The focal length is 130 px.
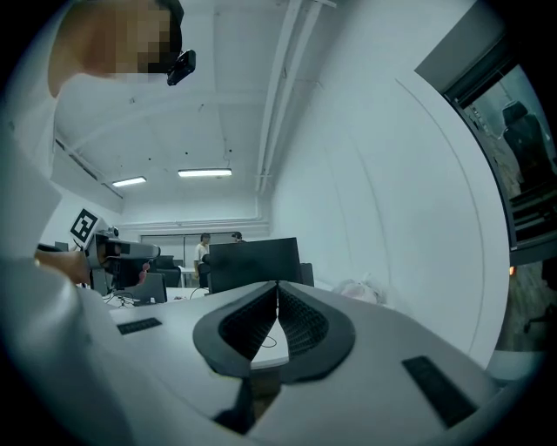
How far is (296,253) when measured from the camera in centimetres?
92.3

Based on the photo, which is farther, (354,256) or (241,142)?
(241,142)

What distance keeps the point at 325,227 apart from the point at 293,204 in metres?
0.930

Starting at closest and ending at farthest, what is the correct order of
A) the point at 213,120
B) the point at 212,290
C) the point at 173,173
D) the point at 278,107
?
the point at 212,290, the point at 278,107, the point at 213,120, the point at 173,173

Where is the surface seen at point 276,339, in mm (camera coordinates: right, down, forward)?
(-7, 531, 469)

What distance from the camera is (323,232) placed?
1288 millimetres

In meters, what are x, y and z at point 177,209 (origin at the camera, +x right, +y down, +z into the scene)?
(-3.081, -0.330, 3.495)

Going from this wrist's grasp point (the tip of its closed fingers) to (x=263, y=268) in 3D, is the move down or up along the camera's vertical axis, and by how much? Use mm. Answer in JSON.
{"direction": "down", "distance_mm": 272}

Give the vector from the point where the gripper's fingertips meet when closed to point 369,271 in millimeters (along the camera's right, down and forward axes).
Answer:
(593, 275, 608)

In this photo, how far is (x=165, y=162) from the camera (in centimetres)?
261.9

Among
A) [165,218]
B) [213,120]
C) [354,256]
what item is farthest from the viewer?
[165,218]

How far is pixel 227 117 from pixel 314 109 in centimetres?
165.4

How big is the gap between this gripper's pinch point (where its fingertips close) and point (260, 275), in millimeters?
802

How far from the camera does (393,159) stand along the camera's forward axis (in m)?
0.503

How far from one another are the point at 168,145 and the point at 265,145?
7.342 ft

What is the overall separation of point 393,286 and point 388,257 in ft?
0.532

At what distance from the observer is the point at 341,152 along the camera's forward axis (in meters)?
0.903

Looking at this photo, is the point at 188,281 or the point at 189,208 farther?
the point at 189,208

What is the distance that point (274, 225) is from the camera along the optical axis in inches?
140.00

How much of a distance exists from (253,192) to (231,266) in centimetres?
357.0

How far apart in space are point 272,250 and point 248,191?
354.0cm

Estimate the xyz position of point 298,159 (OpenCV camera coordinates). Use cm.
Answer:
(29.9, -85.8, 176.4)

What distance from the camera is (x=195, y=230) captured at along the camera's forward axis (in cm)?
359.6

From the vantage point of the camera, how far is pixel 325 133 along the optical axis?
107.4cm

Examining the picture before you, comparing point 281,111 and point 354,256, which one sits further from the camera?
point 281,111

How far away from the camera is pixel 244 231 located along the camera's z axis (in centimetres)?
403.9

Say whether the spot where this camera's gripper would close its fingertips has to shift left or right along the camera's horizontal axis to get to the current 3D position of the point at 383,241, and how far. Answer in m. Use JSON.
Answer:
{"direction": "right", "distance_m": 0.594}
